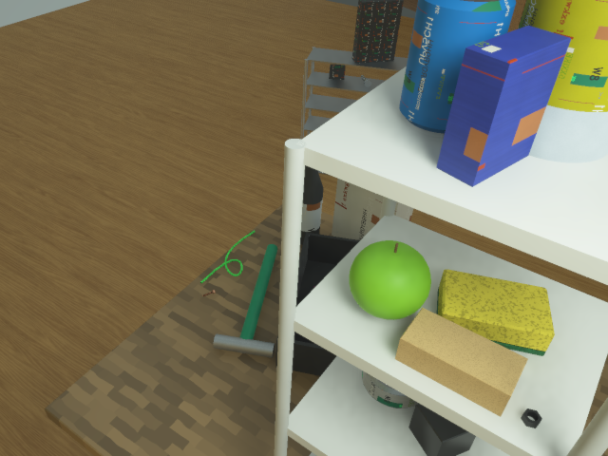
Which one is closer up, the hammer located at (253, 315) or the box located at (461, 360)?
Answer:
The box.
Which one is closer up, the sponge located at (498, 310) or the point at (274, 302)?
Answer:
The sponge located at (498, 310).
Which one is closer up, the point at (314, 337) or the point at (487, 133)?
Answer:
The point at (487, 133).
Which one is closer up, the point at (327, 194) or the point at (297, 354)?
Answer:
The point at (297, 354).
